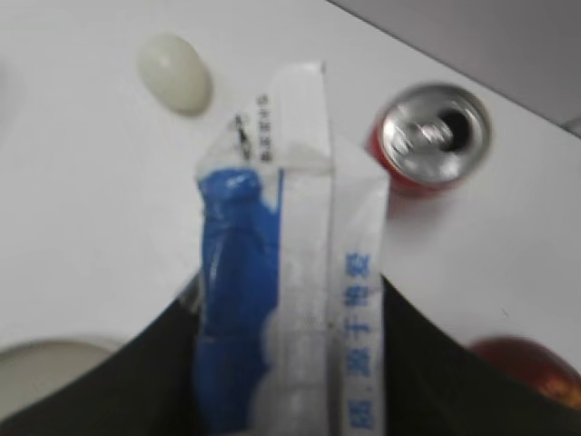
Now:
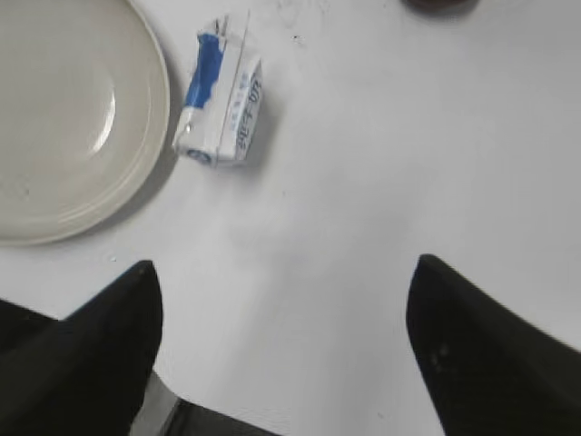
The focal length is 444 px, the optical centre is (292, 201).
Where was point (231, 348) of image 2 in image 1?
out of view
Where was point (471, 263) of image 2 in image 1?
out of view
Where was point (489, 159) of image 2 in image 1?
out of view
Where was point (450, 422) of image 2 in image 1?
on the gripper
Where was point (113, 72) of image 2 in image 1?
out of view
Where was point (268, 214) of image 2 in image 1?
out of view
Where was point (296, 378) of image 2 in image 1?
out of view
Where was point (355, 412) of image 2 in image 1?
out of view
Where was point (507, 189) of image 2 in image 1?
out of view
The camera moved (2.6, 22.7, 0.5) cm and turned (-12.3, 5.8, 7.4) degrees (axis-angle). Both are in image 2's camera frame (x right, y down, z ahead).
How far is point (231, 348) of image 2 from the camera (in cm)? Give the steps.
Match in image 1: out of view, so can't triangulate
Depth by eye ≈ 35.6 cm
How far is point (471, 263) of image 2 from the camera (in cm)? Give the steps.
Match in image 1: out of view, so can't triangulate
Depth by eye ≈ 36.3 cm
